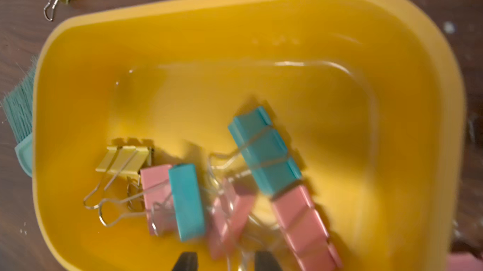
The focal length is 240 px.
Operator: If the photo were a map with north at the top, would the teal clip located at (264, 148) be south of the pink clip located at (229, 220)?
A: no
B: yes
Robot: A: no
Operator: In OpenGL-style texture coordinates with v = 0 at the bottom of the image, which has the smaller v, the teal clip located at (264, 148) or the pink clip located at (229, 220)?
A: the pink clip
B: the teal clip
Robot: A: the pink clip
